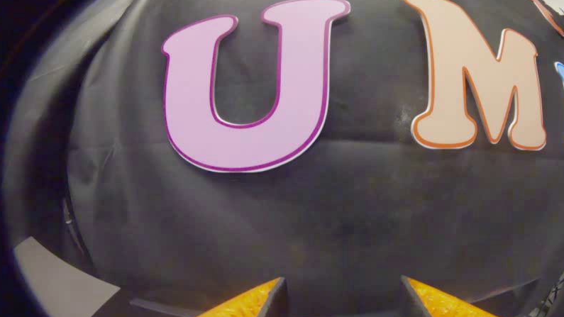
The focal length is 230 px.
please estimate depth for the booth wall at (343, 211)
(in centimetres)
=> 30.0 cm
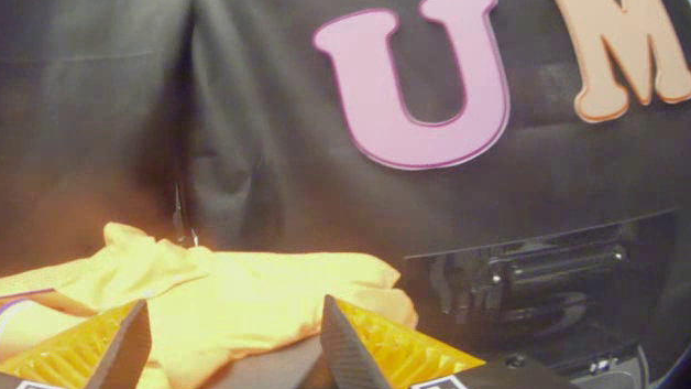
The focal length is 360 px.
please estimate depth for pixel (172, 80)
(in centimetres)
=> 53.7 cm
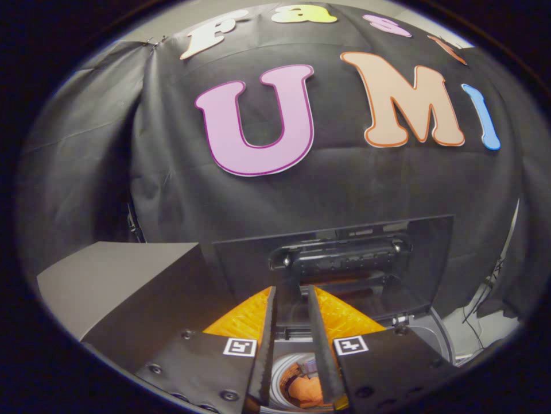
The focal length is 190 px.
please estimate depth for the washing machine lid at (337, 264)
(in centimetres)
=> 20.9 cm
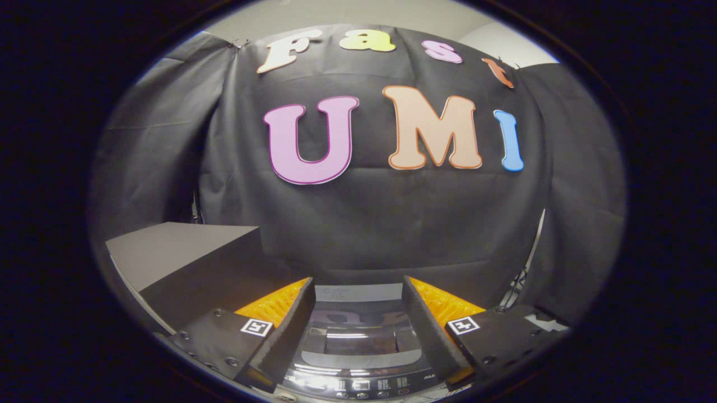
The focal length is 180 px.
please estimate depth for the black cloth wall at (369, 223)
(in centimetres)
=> 53.9 cm
